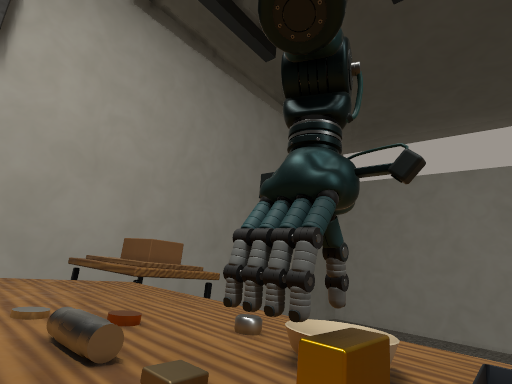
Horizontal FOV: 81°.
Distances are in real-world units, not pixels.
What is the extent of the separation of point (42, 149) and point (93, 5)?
168.7cm

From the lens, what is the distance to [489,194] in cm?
559.5

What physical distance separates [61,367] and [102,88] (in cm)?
344.8

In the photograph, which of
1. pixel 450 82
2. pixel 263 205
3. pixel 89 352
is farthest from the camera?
pixel 450 82

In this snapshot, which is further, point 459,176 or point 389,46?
point 459,176

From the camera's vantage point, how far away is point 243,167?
486.9cm

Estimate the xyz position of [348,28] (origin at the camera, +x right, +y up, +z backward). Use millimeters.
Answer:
(1192, 2106, -3883)

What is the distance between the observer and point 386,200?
676.7 cm

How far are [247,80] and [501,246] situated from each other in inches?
208.70

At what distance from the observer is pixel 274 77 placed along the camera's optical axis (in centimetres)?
503.2

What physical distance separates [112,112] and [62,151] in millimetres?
690

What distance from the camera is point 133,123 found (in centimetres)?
347.0

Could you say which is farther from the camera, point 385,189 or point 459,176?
point 385,189

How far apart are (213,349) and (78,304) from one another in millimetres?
497

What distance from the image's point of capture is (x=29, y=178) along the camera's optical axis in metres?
2.671

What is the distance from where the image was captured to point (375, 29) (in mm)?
3856

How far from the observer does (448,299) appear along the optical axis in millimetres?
5599

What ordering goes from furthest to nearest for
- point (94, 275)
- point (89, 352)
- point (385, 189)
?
point (385, 189)
point (94, 275)
point (89, 352)

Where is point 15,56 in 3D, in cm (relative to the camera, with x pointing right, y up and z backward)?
(-212.6, 119.8, -266.5)

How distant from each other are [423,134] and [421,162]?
718.6 cm

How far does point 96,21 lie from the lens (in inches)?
127.51

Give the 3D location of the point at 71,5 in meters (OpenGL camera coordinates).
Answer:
(-1.871, 1.892, -3.057)

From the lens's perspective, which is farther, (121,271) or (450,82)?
(450,82)
